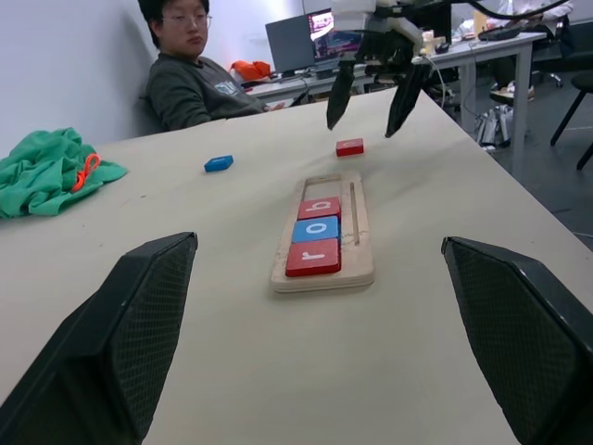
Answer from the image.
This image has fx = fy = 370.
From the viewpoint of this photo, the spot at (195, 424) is 12 centimeters away.
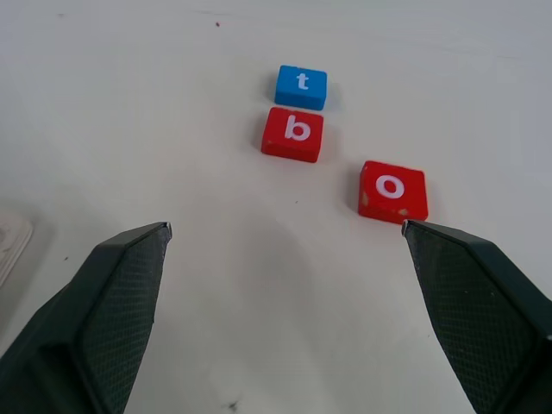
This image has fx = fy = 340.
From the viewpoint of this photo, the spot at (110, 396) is 6 centimeters away.
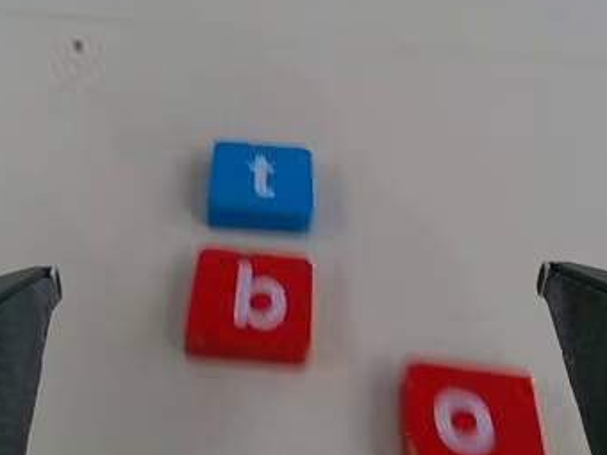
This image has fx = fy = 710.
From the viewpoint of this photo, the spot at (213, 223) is 21 centimeters away.
